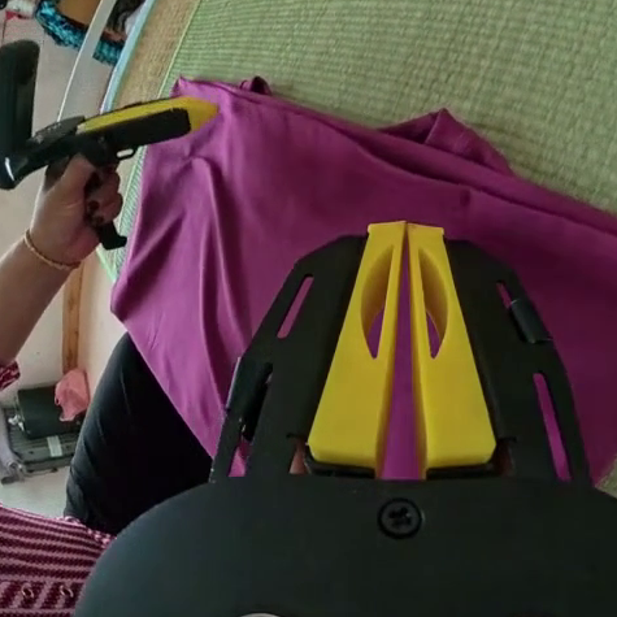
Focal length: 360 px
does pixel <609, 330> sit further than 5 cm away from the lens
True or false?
true

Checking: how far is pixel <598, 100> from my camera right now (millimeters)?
95 mm

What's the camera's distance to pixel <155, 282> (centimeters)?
31.7 cm

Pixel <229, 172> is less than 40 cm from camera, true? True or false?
true

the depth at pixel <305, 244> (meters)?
0.200 m

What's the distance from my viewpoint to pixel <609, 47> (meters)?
0.086 m

